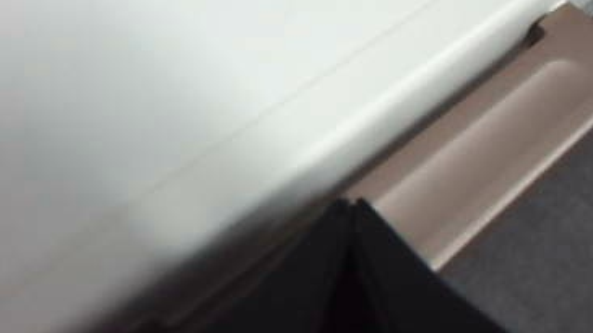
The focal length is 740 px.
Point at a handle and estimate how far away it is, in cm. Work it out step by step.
Position in the image: (499, 143)
Opposite edges: (468, 94), (541, 174)
Apparent span = √((541 - 468)² + (174 - 94)²) = 108 px
True span ≈ 2.3 cm
Distance from the camera = focal length × true span / apparent span = 740 × 2.3 / 108 = 15.8 cm
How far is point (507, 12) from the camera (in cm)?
15.5
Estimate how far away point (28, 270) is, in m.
0.114
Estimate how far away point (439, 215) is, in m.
0.140
